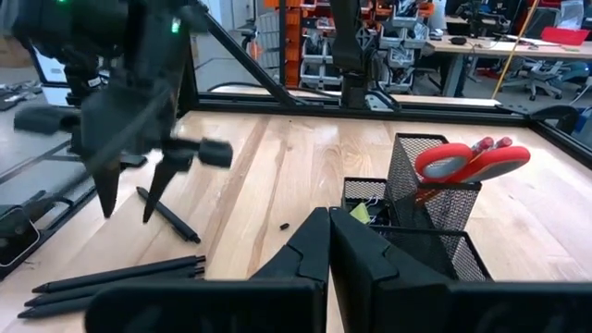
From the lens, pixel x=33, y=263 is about 28.9 centimeters away.
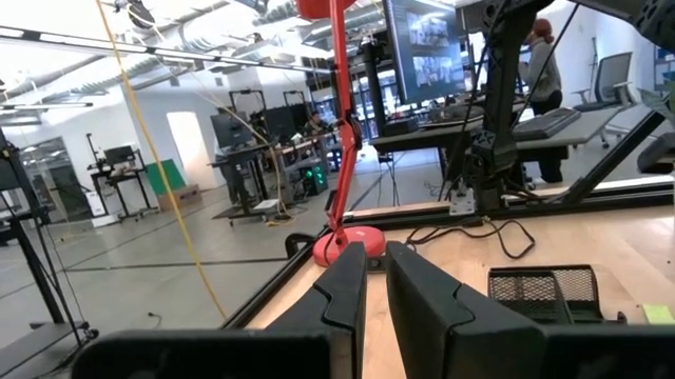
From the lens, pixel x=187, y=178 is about 560.5 centimeters away.
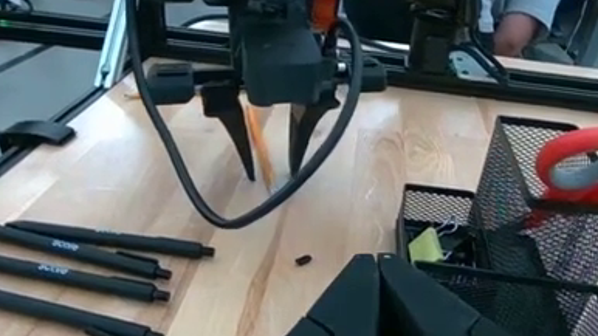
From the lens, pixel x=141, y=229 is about 35.9 centimeters away.
